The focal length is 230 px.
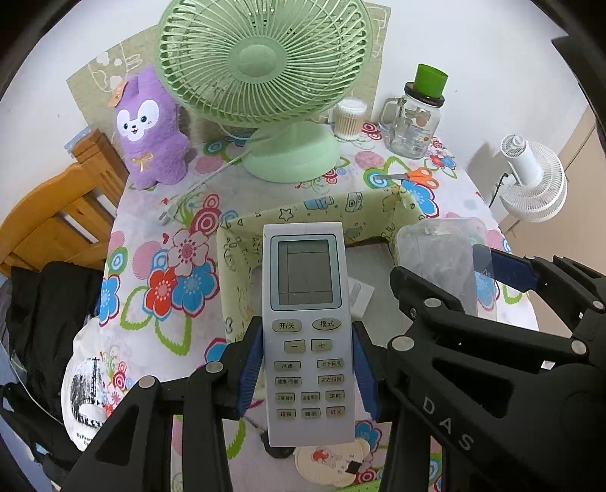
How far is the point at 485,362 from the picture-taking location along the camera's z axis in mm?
45

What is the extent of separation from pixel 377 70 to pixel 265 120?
30.5 cm

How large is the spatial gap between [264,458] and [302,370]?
19.7 cm

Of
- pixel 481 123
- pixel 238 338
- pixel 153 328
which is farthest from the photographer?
pixel 481 123

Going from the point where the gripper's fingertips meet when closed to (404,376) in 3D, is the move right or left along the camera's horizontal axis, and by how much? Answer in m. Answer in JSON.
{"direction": "right", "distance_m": 0.030}

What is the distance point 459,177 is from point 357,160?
0.223m

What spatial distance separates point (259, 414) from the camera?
0.216 m

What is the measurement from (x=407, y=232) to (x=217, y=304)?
23.0cm

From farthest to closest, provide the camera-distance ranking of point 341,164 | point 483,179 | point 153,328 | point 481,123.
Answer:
1. point 483,179
2. point 481,123
3. point 341,164
4. point 153,328

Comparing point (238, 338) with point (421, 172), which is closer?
point (238, 338)

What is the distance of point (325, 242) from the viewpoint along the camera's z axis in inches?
4.75

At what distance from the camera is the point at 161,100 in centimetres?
24.1

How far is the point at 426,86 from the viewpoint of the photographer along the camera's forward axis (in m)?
0.250

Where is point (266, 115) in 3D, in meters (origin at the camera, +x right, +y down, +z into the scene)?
(-0.042, -0.160, 0.211)

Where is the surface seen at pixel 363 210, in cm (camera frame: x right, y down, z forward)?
(5.9, -5.4, 22.6)

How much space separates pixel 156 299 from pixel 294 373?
26.0cm

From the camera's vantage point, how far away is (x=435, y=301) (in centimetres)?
8.4

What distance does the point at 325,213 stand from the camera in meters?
0.218

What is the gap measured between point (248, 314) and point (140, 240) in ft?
0.840

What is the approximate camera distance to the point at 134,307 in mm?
263

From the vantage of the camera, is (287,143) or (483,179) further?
(483,179)

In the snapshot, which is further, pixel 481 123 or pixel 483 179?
pixel 483 179

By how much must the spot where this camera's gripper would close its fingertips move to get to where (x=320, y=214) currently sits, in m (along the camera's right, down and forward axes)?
(0.014, -0.082, 0.087)

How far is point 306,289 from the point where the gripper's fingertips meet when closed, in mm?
28

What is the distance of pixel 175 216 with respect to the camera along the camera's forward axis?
0.325 m

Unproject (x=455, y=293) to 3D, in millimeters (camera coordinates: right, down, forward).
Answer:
(89, 17, 117)

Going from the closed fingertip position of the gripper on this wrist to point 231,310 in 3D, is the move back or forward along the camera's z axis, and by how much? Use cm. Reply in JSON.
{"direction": "forward", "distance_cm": 4.0}
